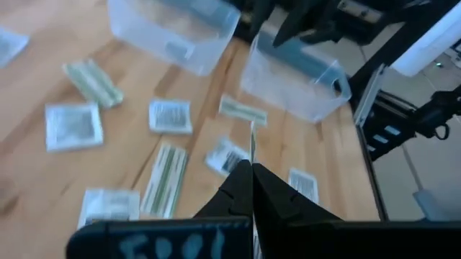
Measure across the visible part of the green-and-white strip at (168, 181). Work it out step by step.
Physical size ≈ 3.4 cm
Edges: (151, 177), (180, 185)
Size in pixels = √((180 − 151)² + (185 − 177)²) = 30 px
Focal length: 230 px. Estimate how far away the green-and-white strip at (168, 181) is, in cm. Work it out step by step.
Distance from the camera = focal length × physical size ÷ size in pixels = 230 × 3.4 ÷ 30 = 26.1 cm
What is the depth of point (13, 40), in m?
0.297
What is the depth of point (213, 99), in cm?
38.6
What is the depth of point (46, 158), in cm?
23.0
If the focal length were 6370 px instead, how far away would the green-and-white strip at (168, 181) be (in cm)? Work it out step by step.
Distance from the camera = focal length × physical size ÷ size in pixels = 6370 × 3.4 ÷ 30 = 721.9 cm
